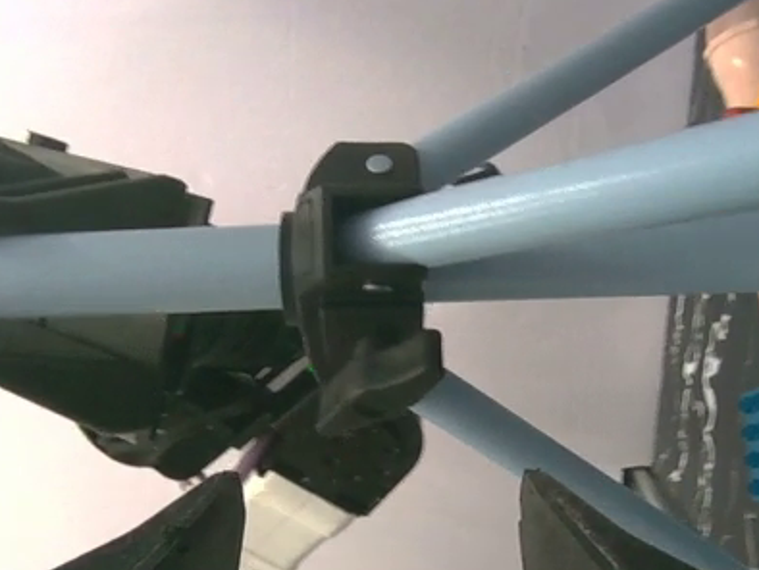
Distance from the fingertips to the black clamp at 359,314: three centimetres.
